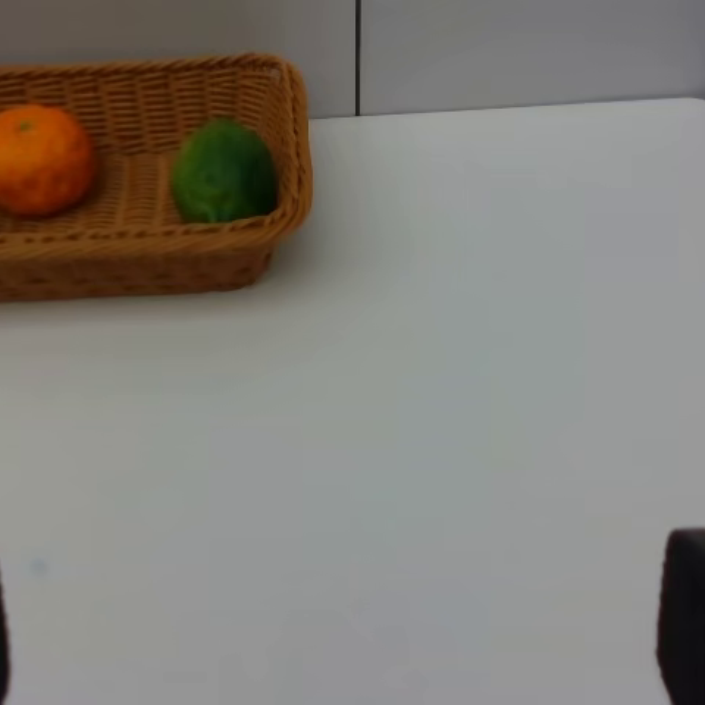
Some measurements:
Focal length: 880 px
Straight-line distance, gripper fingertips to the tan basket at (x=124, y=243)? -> 0.381 metres
